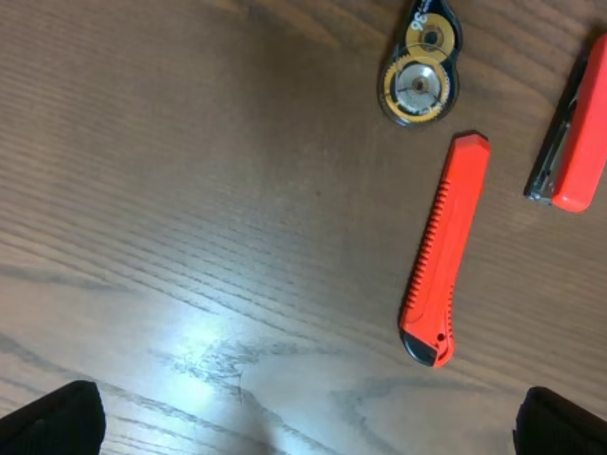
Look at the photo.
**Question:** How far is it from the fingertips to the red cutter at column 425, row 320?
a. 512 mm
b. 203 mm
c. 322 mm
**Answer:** b

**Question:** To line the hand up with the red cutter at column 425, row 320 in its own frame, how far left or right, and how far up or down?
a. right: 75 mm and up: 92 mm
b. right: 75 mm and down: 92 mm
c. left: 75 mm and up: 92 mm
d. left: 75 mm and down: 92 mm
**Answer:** b

